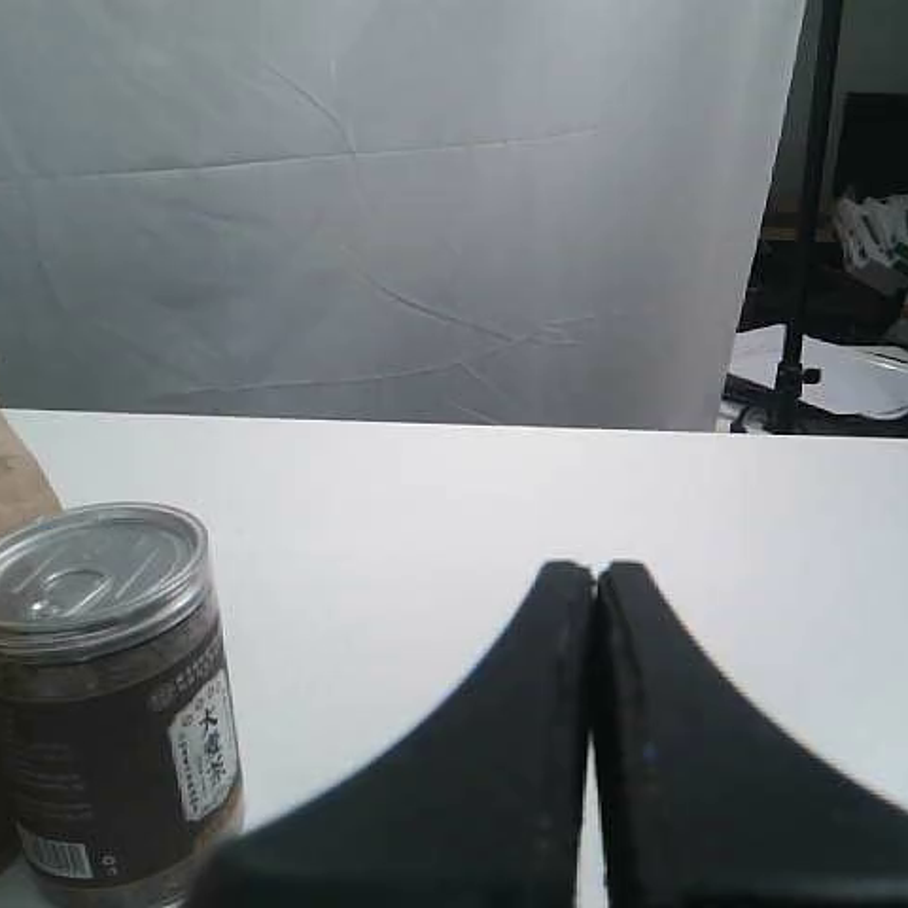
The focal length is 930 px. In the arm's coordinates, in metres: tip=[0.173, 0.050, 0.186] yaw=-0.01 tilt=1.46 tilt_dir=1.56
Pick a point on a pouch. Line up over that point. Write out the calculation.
Pouch: pixel (6, 483)
Going straight down, the gripper lands: below the picture
Gap right in the picture ≈ -0.207 m
Gap up in the picture ≈ 0.207 m
Picture right, in the arm's axes = (cos(yaw), sin(yaw)) = (cos(-0.01), sin(-0.01)) = (1.000, -0.010)
Picture up, in the arm's axes = (-sin(yaw), cos(yaw)) = (0.010, 1.000)
Move = gap right × picture right + gap up × picture up = -0.207 × (1.000, -0.010) + 0.207 × (0.010, 1.000) = (-0.205, 0.209) m
Target = tip + move = (0.173, 0.050) + (-0.205, 0.209) = (-0.032, 0.259) m
Distance to move = √((-0.205)² + 0.209²) = 0.293 m
Lined up before moving (within 0.02 m)? 0.293 ≥ 0.02, so no
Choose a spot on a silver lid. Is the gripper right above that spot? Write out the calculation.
Silver lid: pixel (95, 574)
Going straight down, the gripper lands: below the picture
Gap right in the picture ≈ -0.151 m
Gap up in the picture ≈ 0.153 m
Picture right, in the arm's axes = (cos(yaw), sin(yaw)) = (cos(-0.01), sin(-0.01)) = (1.000, -0.010)
Picture up, in the arm's axes = (-sin(yaw), cos(yaw)) = (0.010, 1.000)
Move = gap right × picture right + gap up × picture up = -0.151 × (1.000, -0.010) + 0.153 × (0.010, 1.000) = (-0.149, 0.155) m
Target = tip + move = (0.173, 0.050) + (-0.149, 0.155) = (0.024, 0.205) m
Distance to move = √((-0.149)² + 0.155²) = 0.215 m
Lined up (within 0.02 m)? 0.215 ≥ 0.02, so no
